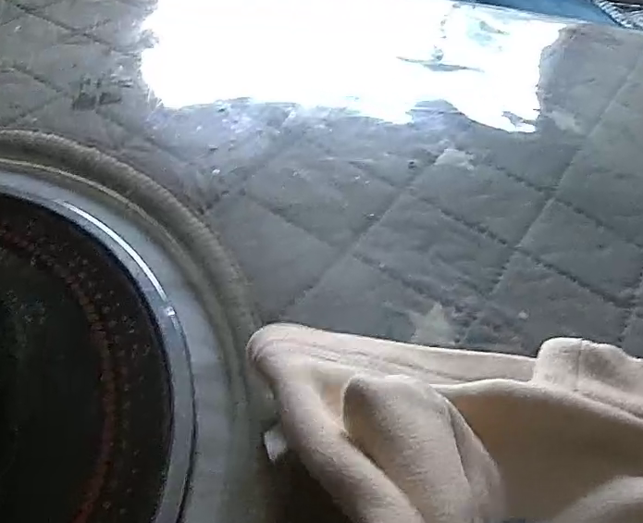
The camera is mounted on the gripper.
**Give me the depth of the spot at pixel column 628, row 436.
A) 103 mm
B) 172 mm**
B

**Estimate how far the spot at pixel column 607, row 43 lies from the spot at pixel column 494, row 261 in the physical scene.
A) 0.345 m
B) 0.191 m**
A

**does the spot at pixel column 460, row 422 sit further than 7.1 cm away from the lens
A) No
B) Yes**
B

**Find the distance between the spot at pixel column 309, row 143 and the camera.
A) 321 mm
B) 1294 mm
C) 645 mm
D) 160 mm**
A

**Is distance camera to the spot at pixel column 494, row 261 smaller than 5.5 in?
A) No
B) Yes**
A

